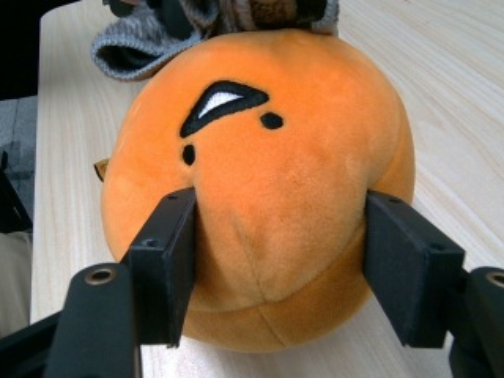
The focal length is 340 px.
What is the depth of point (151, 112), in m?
0.110
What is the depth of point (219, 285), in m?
0.087
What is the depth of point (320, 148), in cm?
8.8
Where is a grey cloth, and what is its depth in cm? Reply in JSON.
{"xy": [136, 46], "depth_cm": 14.7}
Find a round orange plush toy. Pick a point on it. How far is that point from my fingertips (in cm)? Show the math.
Where the fingertips would meet: pixel (272, 209), depth ≈ 11.2 cm
Round orange plush toy: pixel (265, 123), depth ≈ 9.2 cm
Ahead = object depth − fingertip depth = 9.2 − 11.2 = -2.0 cm
Right of the fingertips ≈ -0.4 cm
Down from the fingertips ≈ -2.4 cm
Total distance = √(ahead² + right² + down²) = √((-2.0)² + (-0.4)² + (-2.4)²) = 3.1 cm
